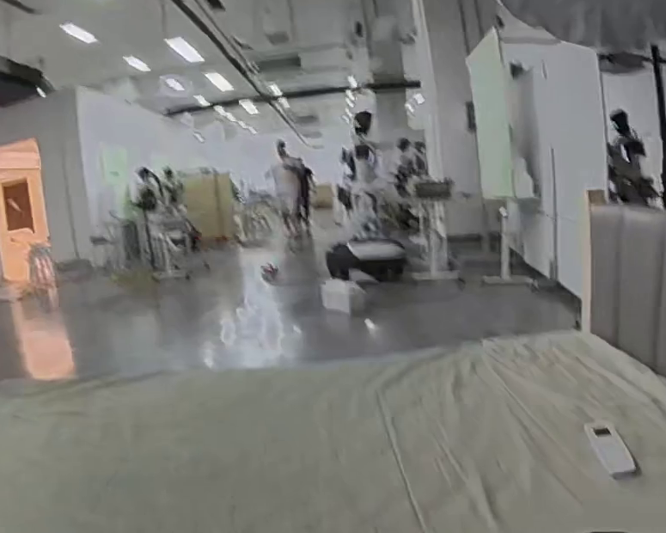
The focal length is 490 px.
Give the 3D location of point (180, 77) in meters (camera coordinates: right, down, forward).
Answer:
(-2.341, -3.019, 7.112)

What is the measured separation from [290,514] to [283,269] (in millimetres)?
4788

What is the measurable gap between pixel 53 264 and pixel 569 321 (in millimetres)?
6611

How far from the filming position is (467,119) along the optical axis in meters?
5.678

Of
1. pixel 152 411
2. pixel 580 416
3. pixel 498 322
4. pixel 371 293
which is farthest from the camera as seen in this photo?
pixel 371 293

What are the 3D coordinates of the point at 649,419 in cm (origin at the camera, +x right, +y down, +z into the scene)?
(58.3, 26.2, 74.6)

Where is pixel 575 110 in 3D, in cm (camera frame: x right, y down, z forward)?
(157.2, -101.7, 284.1)

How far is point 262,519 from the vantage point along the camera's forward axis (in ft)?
2.004

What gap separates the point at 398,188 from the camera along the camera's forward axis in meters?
4.424

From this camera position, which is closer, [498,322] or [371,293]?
[498,322]

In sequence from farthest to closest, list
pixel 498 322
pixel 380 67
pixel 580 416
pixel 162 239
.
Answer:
pixel 380 67
pixel 162 239
pixel 498 322
pixel 580 416

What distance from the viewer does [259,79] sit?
7248mm

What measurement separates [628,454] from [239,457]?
644 mm

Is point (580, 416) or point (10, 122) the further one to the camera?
point (10, 122)

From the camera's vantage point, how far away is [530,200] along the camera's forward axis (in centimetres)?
400.2

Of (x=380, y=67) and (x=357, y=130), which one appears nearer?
(x=357, y=130)

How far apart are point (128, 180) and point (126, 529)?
724.7 cm

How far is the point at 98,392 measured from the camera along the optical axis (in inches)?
42.73

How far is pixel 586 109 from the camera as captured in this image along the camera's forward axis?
265.5 centimetres

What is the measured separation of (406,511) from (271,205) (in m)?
6.626

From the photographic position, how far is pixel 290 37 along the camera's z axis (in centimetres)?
718.4

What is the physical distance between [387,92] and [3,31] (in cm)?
596.8

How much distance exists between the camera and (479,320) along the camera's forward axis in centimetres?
302.9
